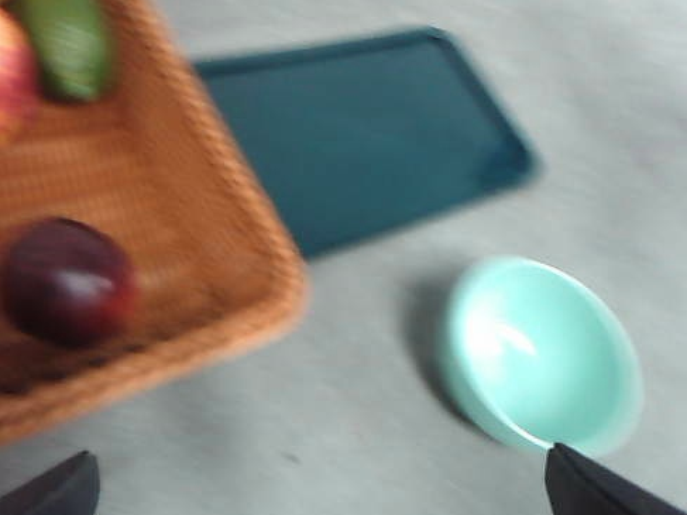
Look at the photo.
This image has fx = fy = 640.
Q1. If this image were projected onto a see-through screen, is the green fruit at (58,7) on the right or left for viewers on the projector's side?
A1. left

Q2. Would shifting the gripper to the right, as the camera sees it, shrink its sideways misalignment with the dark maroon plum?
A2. no

